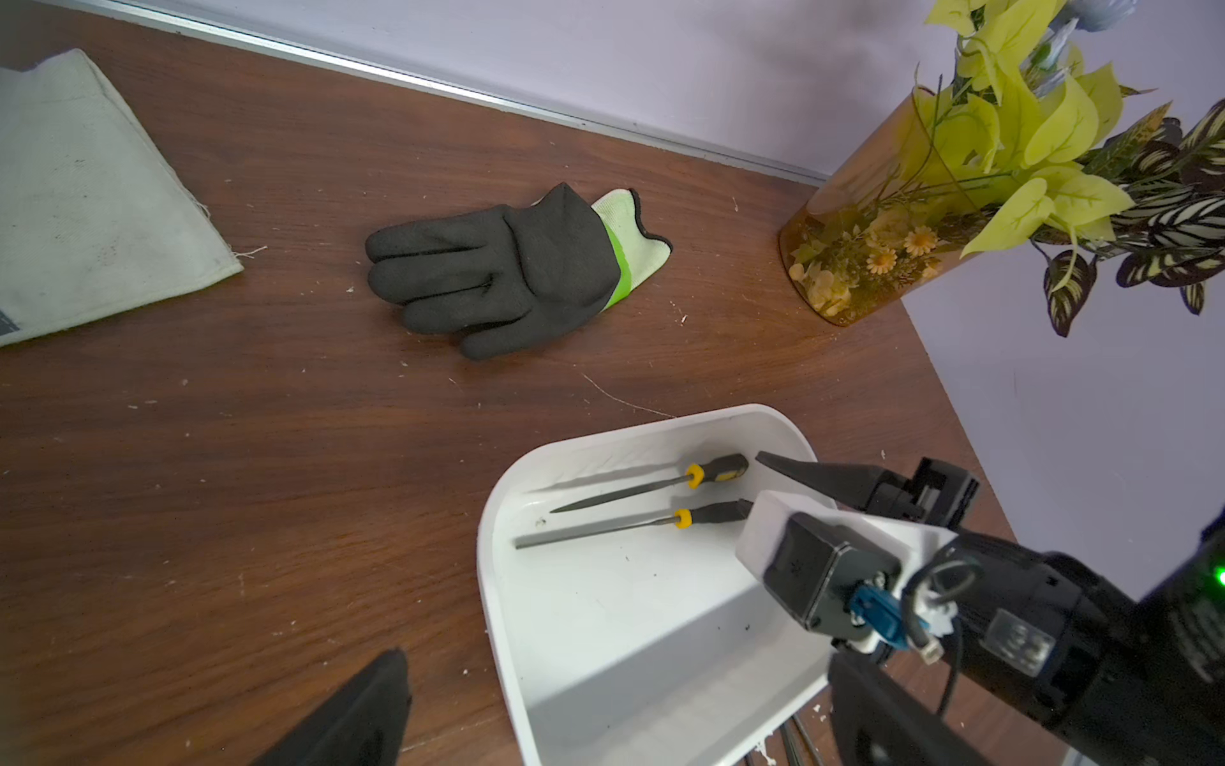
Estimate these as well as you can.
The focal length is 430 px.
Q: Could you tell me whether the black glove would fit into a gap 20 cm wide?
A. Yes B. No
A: A
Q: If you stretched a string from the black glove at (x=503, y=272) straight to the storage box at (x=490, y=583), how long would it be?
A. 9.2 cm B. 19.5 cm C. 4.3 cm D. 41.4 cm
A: B
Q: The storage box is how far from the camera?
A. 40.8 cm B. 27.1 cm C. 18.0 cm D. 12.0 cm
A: C
